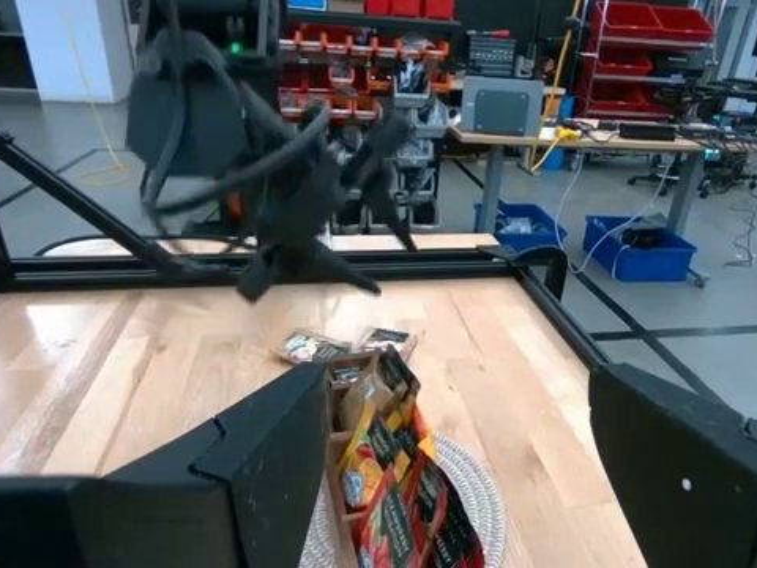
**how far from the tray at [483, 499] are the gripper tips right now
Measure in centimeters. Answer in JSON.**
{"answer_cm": 34.5}

